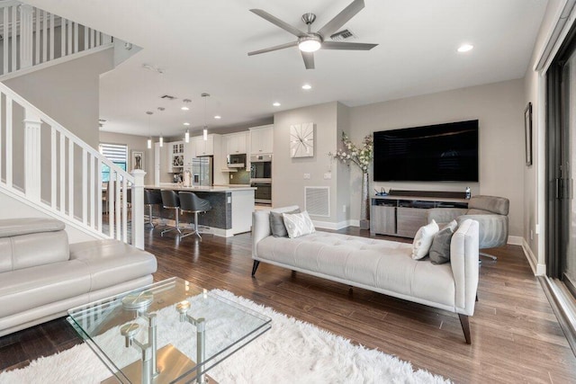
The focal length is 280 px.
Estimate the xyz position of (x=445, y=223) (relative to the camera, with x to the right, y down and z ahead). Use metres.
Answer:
(2.36, 0.47, 4.16)

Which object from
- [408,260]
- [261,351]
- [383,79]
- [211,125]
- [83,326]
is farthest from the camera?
[211,125]

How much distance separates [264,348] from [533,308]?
2282 mm

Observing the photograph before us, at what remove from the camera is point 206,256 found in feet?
12.7

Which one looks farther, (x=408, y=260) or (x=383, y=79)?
(x=383, y=79)

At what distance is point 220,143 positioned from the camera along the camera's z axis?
8609 millimetres

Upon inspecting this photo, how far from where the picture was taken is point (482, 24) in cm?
292

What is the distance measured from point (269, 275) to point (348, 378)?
5.59 feet

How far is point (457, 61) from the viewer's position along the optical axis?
12.5 ft

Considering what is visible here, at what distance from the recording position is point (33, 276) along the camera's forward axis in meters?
1.85

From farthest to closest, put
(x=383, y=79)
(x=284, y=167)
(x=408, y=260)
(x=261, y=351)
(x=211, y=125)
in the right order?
(x=211, y=125), (x=284, y=167), (x=383, y=79), (x=408, y=260), (x=261, y=351)

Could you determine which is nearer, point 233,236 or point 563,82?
point 563,82

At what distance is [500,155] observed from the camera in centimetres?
458

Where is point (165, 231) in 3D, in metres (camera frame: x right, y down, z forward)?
(-2.39, 0.77, 5.41)

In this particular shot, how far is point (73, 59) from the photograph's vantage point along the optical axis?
12.5 ft

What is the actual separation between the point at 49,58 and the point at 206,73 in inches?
79.8

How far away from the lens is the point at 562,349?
1.78 meters

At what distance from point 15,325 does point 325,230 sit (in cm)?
464

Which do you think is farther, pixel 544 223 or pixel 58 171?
pixel 58 171

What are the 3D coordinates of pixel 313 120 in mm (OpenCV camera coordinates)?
(557, -1562, 6043)

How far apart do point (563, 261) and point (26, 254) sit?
15.6 feet

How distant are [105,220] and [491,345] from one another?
7673 mm

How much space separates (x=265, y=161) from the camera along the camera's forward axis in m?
7.29
